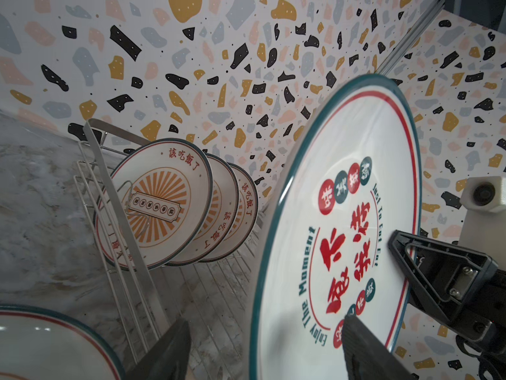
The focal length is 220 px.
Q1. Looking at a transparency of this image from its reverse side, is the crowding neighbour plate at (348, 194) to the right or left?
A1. left

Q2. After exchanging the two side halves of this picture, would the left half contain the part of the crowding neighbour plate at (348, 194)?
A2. yes

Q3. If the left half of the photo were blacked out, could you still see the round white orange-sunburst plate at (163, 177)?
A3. no

